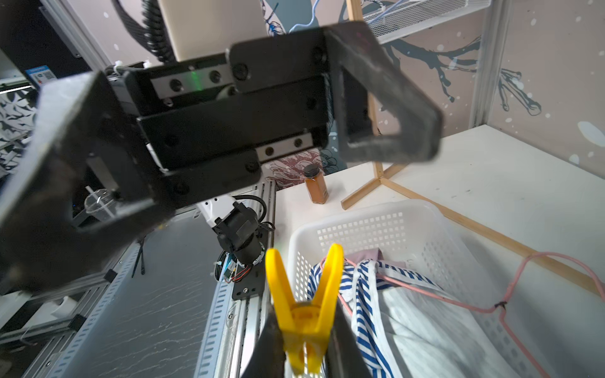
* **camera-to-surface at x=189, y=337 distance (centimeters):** 42.9
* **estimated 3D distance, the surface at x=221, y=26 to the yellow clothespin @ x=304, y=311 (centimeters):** 13.6
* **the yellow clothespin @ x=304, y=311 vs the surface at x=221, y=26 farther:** surface at x=221, y=26
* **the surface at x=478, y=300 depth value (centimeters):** 26.6
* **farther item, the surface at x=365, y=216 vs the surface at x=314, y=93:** surface at x=365, y=216
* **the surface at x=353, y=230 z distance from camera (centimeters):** 41.6
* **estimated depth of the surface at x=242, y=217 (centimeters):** 45.1
